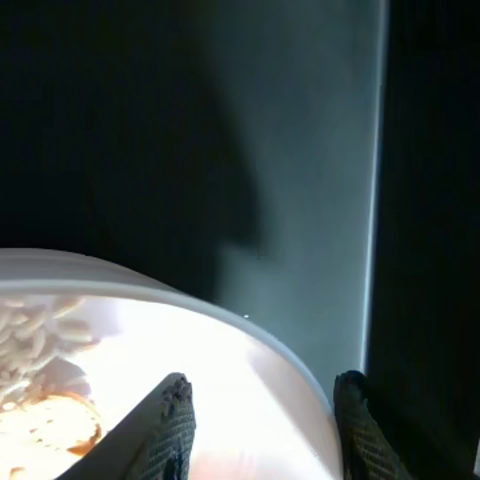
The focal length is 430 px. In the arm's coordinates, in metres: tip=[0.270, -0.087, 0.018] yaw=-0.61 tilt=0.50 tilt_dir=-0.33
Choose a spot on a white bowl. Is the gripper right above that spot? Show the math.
White bowl: at (166, 331)
Where the gripper would land: (220, 349)
Gap right in the picture ≈ -0.013 m
Gap up in the picture ≈ 0.007 m
Picture right, in the arm's axes = (cos(yaw), sin(yaw)) = (cos(-0.61), sin(-0.61)) = (0.820, -0.573)
Picture up, in the arm's axes = (-sin(yaw), cos(yaw)) = (0.573, 0.820)
Move = gap right × picture right + gap up × picture up = -0.013 × (0.820, -0.573) + 0.007 × (0.573, 0.820) = (-0.007, 0.013) m
Goal = tip + move = (0.270, -0.087) + (-0.007, 0.013) = (0.263, -0.074) m
Distance to move = √((-0.007)² + 0.013²) = 0.015 m
Lined up (within 0.02 m)? 0.015 < 0.02, so yes
